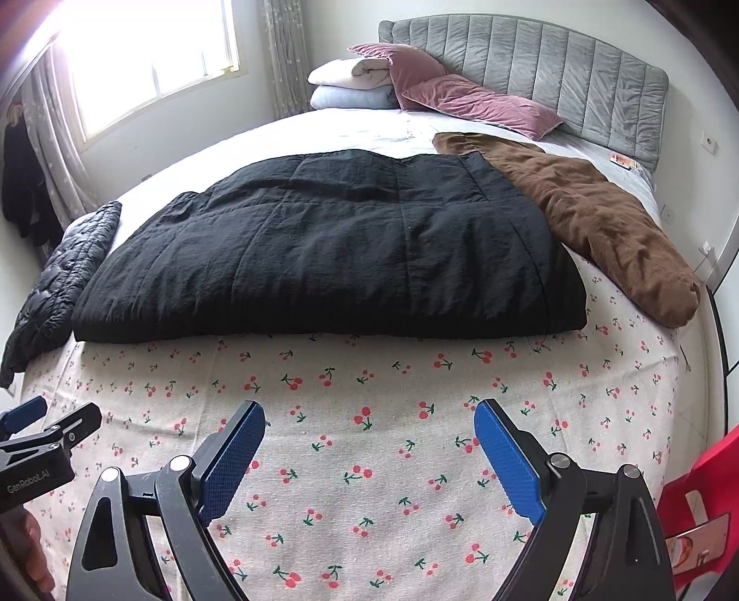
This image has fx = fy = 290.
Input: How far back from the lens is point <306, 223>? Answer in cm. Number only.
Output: 27.9
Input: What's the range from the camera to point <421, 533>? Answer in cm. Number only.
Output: 14.5
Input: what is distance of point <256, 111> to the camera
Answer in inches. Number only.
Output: 69.7
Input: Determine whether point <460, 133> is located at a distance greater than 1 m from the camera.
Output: No.
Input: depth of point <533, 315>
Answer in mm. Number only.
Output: 214
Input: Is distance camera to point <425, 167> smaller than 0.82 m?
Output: Yes.
